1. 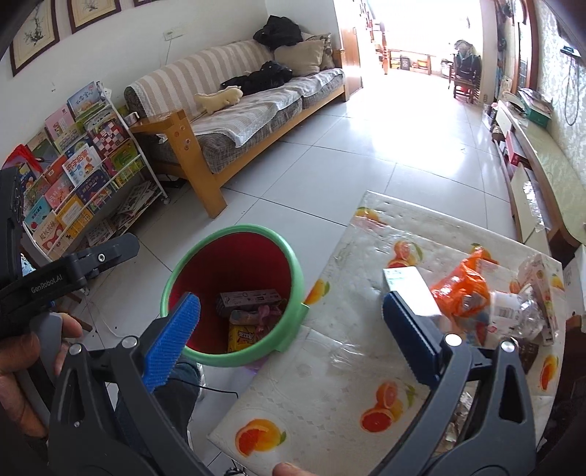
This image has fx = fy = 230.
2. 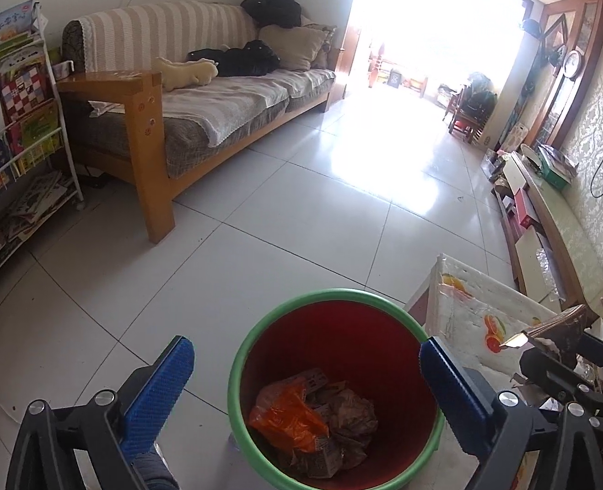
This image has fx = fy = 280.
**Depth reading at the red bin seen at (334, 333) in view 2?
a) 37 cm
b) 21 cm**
a

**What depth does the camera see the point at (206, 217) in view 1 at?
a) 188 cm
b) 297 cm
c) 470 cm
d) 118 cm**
d

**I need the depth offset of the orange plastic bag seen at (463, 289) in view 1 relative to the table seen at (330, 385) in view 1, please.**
-3 cm

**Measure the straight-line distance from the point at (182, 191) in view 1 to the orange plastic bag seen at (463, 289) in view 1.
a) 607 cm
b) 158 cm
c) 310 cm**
b

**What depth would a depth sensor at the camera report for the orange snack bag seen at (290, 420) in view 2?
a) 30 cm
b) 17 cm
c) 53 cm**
a

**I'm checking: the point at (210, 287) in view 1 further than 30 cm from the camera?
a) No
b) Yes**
b

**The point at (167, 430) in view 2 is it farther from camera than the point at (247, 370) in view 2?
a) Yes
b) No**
a

